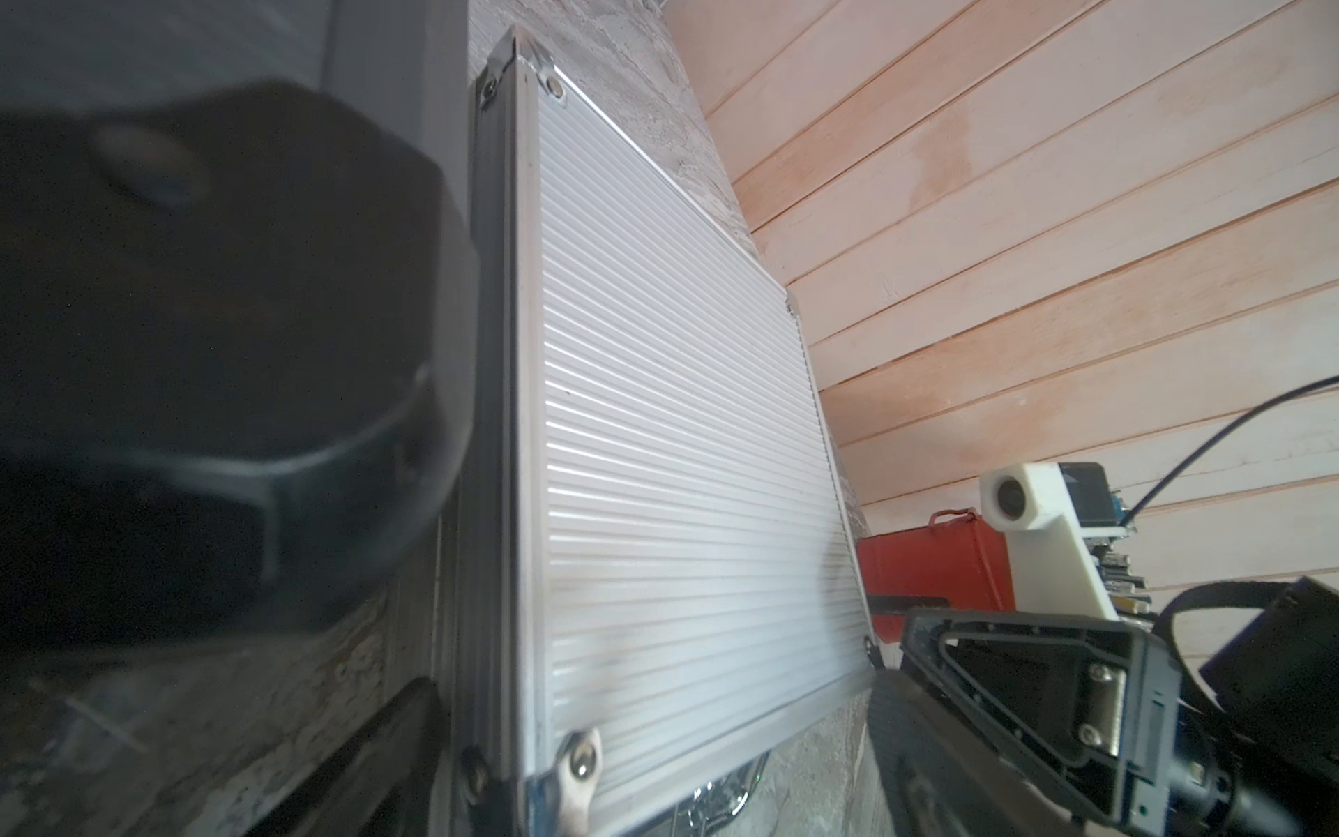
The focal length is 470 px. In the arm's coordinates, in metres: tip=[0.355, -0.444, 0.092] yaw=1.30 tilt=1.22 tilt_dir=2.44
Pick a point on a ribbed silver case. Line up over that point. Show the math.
Ribbed silver case: at (662, 612)
Where the gripper would land: (617, 697)
Offset right in the picture ≈ 0.015 m
Offset up in the picture ≈ 0.019 m
Picture right, in the arm's axes = (cos(yaw), sin(yaw)) = (cos(1.30), sin(1.30)) = (0.267, 0.964)
Picture up, in the arm's axes = (-sin(yaw), cos(yaw)) = (-0.964, 0.267)
Move = offset right × picture right + offset up × picture up = 0.015 × (0.267, 0.964) + 0.019 × (-0.964, 0.267) = (-0.014, 0.020) m
Goal = tip + move = (0.355, -0.444) + (-0.014, 0.020) = (0.341, -0.424) m
Length of the move = √((-0.014)² + 0.020²) = 0.024 m
Already lined up (within 0.02 m)? 0.024 ≥ 0.02, so no
